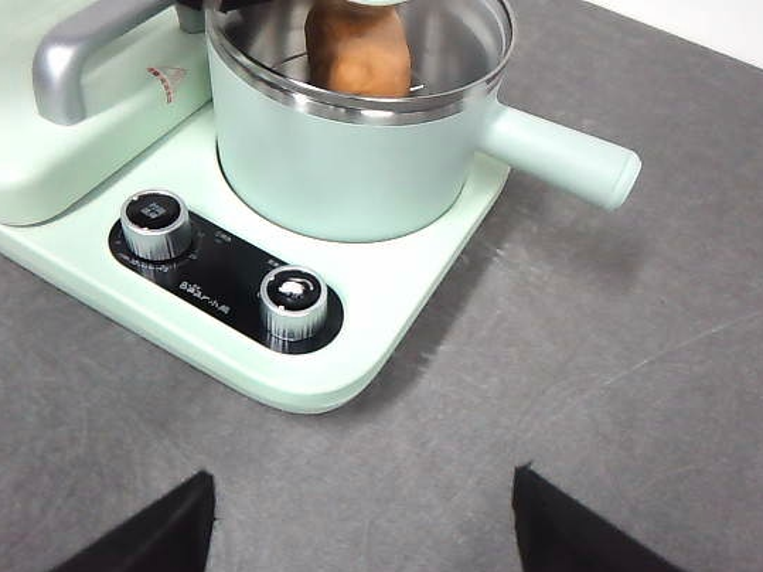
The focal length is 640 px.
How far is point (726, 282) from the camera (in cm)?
45.3
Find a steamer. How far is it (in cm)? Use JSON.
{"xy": [350, 162], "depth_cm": 31.0}
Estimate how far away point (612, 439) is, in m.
0.370
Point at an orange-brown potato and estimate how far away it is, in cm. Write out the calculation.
Position in the image: (357, 48)
Opposite edges: (306, 49), (409, 49)
Span in pixels = 409 - 306 = 103 px
Real span ≈ 5.7 cm
Depth = focal length × real span / span in pixels = 640 × 5.7 / 103 = 35.4 cm
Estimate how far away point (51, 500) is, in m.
0.314
